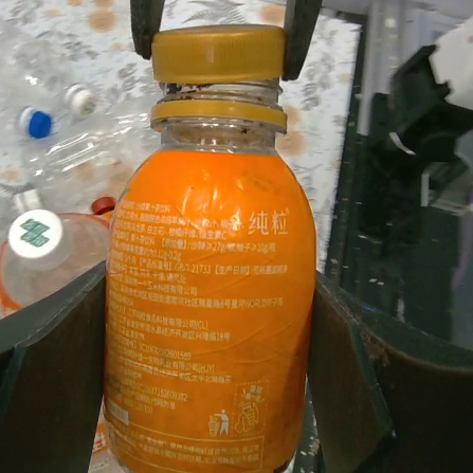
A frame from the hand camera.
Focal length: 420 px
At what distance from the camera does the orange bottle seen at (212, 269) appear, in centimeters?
9.6 cm
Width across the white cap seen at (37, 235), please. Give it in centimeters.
3.4 cm
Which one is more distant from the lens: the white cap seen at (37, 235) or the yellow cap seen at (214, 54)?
the white cap
